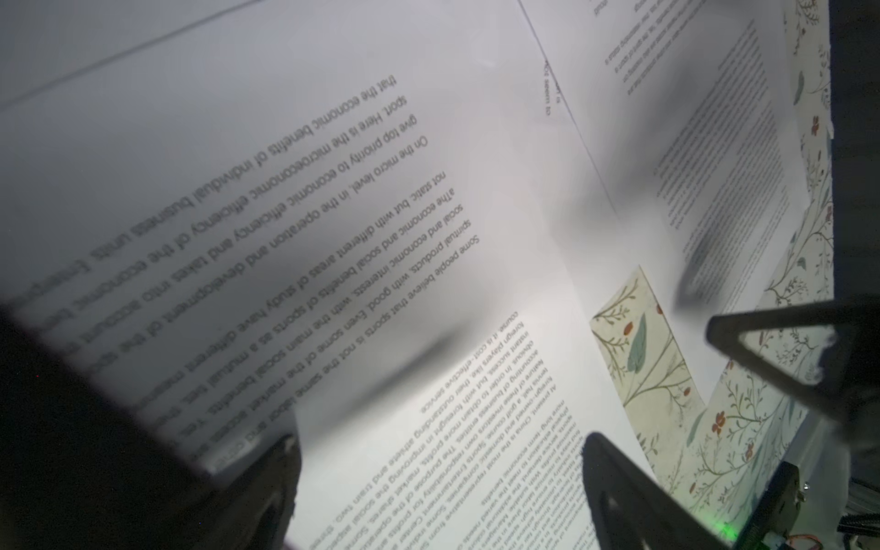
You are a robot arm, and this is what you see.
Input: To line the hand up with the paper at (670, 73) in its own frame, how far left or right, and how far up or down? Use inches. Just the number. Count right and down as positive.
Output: 5.0, -4.1
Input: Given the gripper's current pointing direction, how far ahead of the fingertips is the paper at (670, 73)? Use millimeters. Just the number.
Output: 133
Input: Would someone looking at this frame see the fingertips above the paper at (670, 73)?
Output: no
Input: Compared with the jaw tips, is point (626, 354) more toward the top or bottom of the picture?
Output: top
